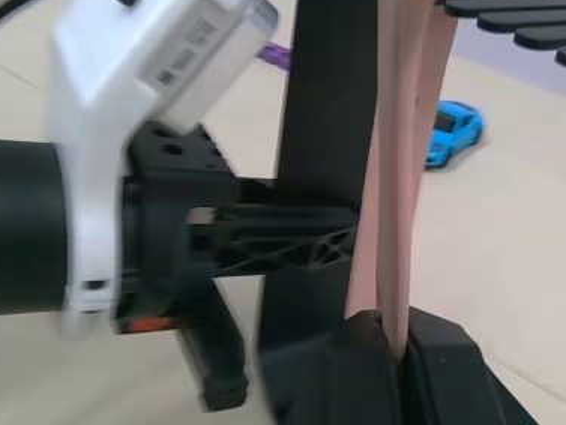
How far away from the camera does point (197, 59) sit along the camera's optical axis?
14.3 centimetres

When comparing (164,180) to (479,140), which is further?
(479,140)

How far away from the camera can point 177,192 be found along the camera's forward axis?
15.8 cm

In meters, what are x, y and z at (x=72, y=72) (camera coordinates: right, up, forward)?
(-0.050, 0.033, 0.149)

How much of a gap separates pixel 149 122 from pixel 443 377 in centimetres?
11.1

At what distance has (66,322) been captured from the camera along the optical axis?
6.42 inches

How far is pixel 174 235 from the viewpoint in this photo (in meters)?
0.160

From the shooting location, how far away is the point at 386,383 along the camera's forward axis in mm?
67

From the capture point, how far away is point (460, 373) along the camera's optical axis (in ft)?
0.226

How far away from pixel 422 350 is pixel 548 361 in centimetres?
25.0

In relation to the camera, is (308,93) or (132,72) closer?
(132,72)

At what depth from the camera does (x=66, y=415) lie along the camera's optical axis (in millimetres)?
236

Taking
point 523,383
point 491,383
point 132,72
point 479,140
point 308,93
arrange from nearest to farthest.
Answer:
point 491,383 → point 132,72 → point 308,93 → point 523,383 → point 479,140

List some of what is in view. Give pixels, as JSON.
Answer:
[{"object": "pink strap", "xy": [400, 134]}]

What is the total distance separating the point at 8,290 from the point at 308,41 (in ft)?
0.334

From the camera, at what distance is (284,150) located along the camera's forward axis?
194 millimetres

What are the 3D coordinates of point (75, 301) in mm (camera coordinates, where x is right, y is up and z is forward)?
(-53, -23, 157)

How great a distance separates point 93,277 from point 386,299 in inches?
3.87
